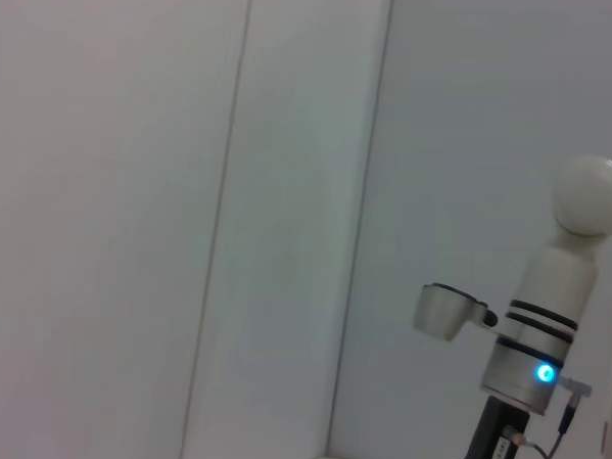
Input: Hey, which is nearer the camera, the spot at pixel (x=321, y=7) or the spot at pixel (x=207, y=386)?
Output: the spot at pixel (x=207, y=386)
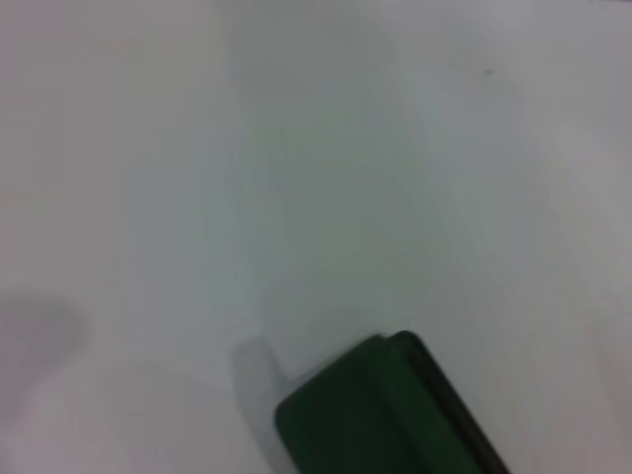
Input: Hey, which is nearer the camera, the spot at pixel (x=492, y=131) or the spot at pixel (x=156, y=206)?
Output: the spot at pixel (x=156, y=206)
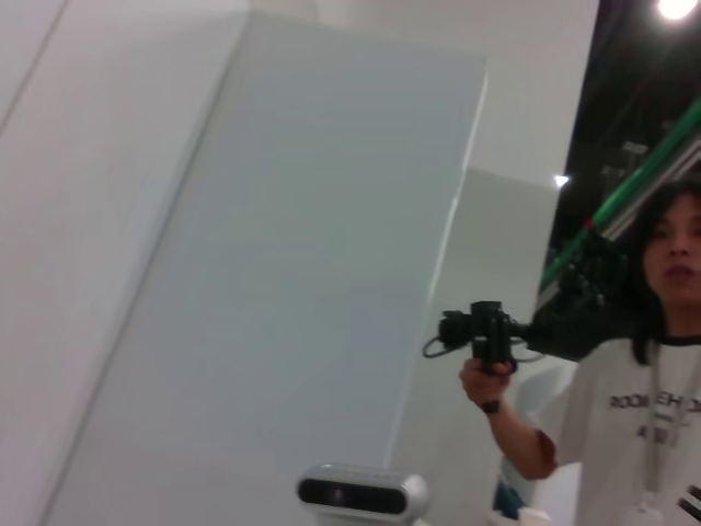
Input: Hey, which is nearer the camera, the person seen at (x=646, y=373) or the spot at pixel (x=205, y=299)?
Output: the spot at pixel (x=205, y=299)
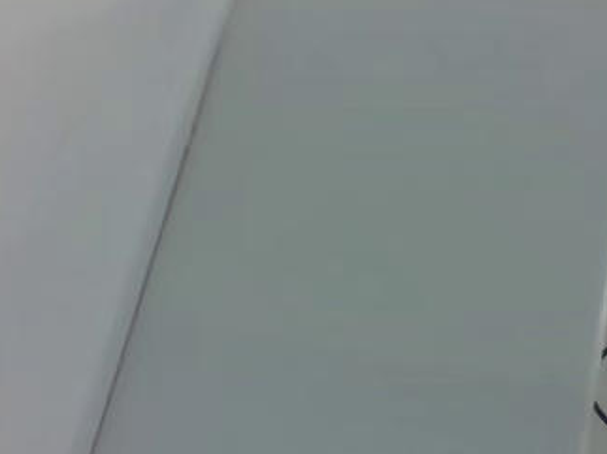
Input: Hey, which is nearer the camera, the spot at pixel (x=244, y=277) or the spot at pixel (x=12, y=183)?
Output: the spot at pixel (x=12, y=183)
